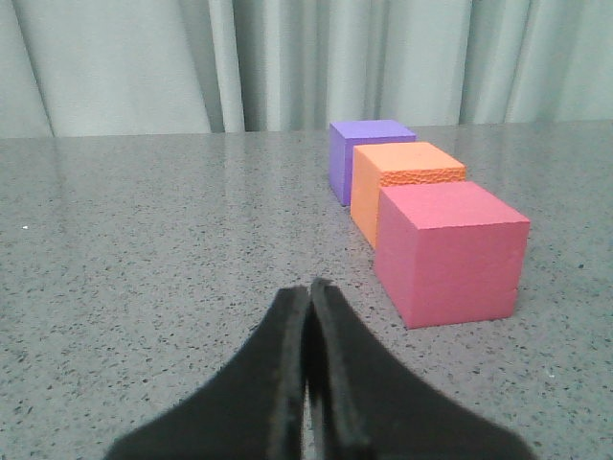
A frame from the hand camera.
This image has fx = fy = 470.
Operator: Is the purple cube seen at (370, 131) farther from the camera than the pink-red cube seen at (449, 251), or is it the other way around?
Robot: purple cube
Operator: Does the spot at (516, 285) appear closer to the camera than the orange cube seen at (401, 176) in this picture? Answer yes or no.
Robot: Yes
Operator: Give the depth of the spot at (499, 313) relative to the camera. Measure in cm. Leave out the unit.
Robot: 25.6
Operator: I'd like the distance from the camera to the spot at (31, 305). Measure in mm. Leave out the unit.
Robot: 269
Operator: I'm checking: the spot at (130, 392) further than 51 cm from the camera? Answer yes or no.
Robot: No
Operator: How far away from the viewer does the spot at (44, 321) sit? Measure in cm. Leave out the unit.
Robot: 25.6
